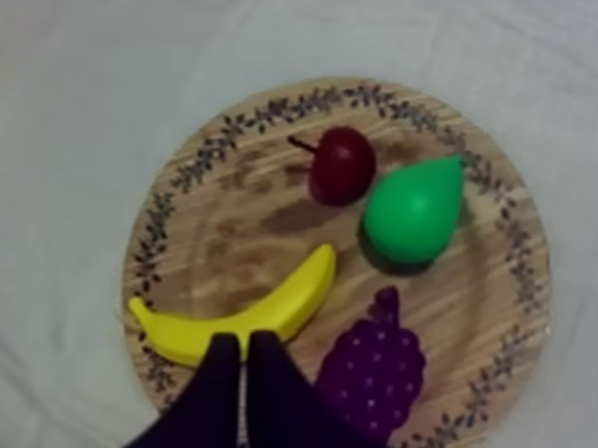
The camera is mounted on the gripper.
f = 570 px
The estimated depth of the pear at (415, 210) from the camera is 373 millimetres.
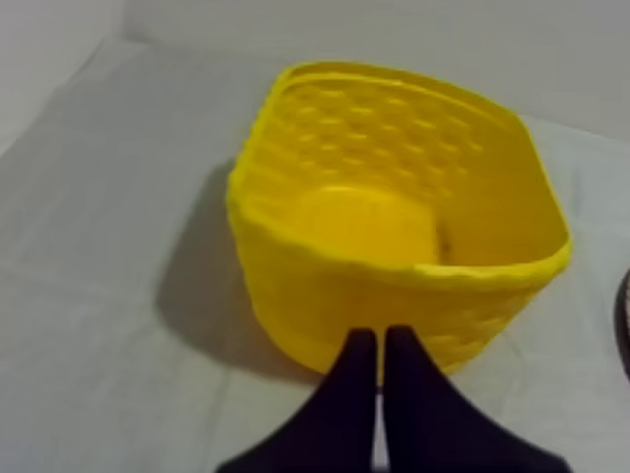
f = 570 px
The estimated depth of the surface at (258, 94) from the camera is 620 millimetres.
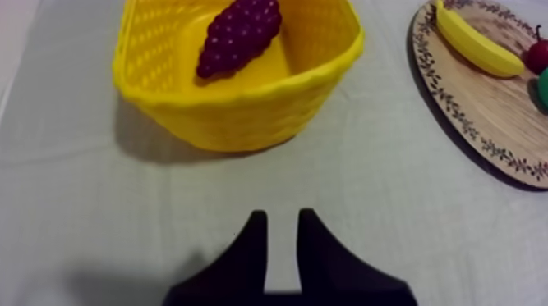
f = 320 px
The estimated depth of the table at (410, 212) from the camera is 280 millimetres.
